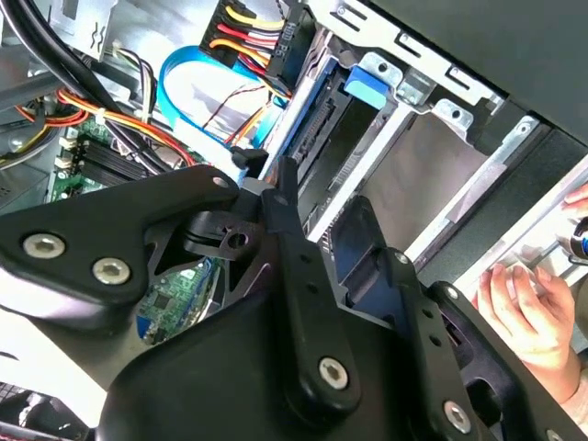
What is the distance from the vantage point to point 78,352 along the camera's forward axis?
62 mm

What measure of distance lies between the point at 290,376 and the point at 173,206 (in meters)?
0.050

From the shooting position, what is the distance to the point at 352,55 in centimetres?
13.7

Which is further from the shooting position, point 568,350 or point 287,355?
point 568,350

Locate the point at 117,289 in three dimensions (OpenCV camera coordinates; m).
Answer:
(-0.031, 0.013, 0.064)

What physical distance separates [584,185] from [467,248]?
0.829ft

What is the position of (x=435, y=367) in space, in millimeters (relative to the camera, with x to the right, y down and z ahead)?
(30, 32, 77)

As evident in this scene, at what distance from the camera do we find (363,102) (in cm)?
14.9

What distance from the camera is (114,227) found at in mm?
75

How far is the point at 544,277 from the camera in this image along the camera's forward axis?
356 millimetres

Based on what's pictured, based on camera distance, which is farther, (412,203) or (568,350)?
(568,350)

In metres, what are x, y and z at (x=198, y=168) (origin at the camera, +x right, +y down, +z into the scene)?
(-0.029, -0.015, 0.111)

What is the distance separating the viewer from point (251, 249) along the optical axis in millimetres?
109

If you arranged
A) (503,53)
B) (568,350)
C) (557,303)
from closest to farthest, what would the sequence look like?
1. (503,53)
2. (557,303)
3. (568,350)

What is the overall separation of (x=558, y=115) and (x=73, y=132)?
32.7 cm

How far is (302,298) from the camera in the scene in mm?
78

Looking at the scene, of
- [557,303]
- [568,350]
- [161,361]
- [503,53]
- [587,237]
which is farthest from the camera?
[568,350]

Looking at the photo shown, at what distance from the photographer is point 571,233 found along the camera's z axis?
1.129 feet

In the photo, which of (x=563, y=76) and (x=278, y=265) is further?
(x=563, y=76)

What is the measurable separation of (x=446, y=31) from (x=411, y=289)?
0.275 feet

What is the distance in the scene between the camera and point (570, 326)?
1.183ft

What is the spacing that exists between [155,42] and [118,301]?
0.896 feet

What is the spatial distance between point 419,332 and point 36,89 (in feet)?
0.877
